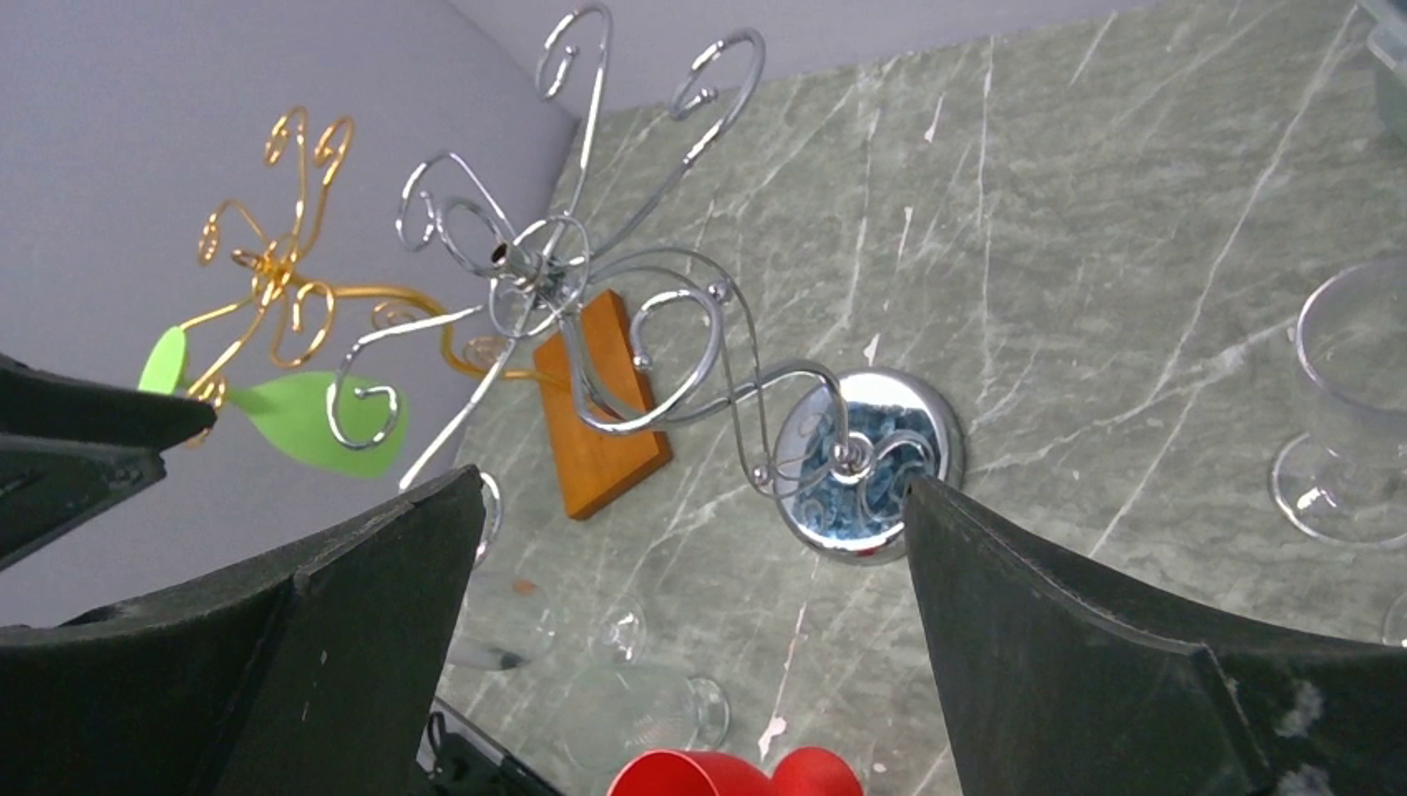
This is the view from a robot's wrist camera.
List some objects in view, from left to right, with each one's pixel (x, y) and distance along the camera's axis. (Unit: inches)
1. green plastic leaf: [289, 412], 21.7 in
2. clear wine glass: [609, 715], 23.8 in
3. clear wine glass: [621, 637], 24.5 in
4. silver wire rack: [838, 490], 20.6 in

